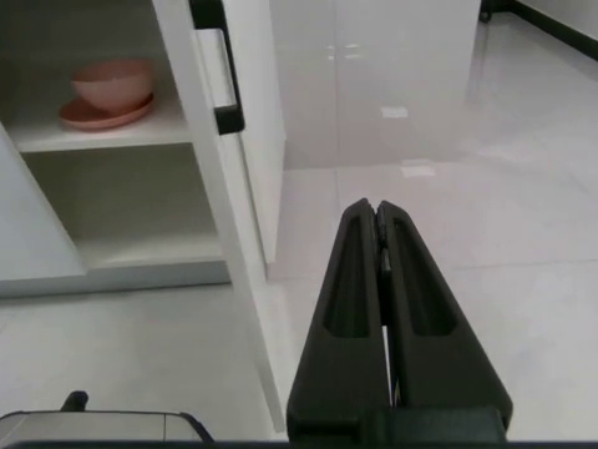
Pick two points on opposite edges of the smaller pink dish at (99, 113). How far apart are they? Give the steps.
True size ≈ 16.1 cm
Edge pixels: (60, 115), (148, 112)
Apparent size = sqrt((148 - 60)^2 + (115 - 112)^2) = 88 px
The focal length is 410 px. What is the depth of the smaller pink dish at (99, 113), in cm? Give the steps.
Distance = focal length * true size / apparent size = 410 * 16.1 / 88 = 75.0 cm
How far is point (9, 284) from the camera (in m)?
0.927
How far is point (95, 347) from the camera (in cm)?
84.9
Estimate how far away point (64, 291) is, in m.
0.956
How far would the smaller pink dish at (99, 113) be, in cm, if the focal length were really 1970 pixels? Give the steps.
Distance = focal length * true size / apparent size = 1970 * 16.1 / 88 = 360.4 cm
